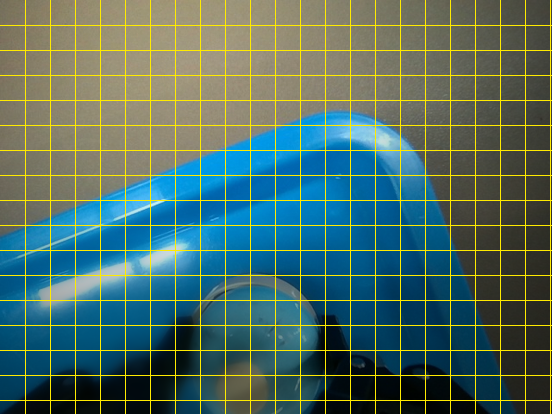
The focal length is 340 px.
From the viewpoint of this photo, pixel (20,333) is 0.176 m away.
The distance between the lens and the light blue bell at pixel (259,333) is 0.129 m.
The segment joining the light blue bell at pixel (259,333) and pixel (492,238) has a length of 0.115 m.
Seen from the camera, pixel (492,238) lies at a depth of 0.154 m.
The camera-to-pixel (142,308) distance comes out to 0.170 m.
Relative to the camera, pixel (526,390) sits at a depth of 0.154 m.
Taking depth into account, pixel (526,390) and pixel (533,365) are 0.012 m apart.
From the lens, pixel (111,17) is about 0.171 m away.
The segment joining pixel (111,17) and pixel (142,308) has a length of 0.151 m.
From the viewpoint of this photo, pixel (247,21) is 0.164 m away.
